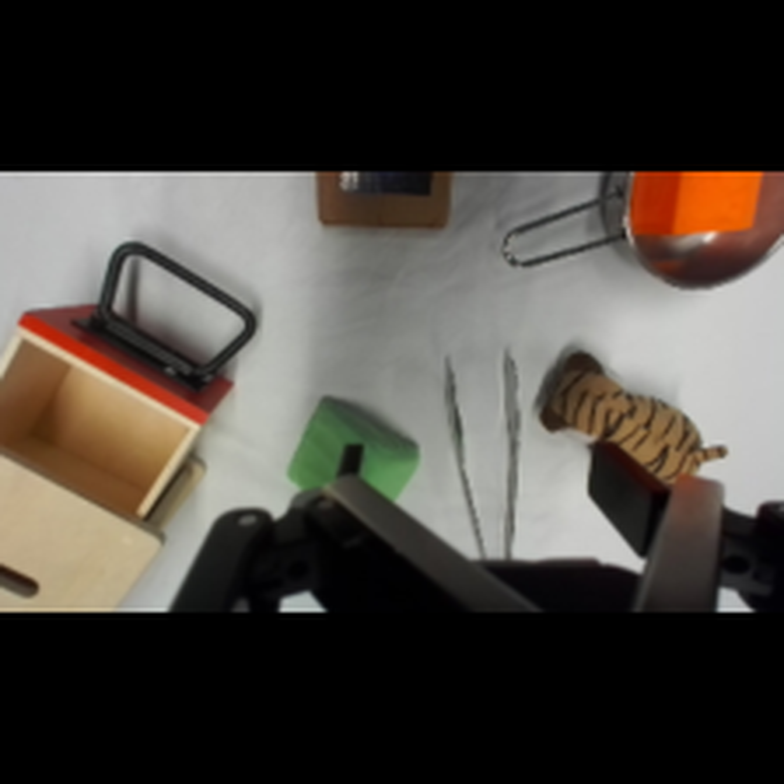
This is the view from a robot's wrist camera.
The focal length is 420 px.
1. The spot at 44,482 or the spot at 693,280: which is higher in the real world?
spot at 44,482
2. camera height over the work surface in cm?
35.3
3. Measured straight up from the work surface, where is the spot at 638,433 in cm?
6.0
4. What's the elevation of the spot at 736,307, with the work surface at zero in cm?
0.0
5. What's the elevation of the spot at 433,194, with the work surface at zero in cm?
3.2
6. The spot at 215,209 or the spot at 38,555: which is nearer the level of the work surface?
spot at 215,209
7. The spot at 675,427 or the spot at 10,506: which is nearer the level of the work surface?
spot at 675,427
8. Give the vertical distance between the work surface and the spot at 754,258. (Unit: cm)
3.9
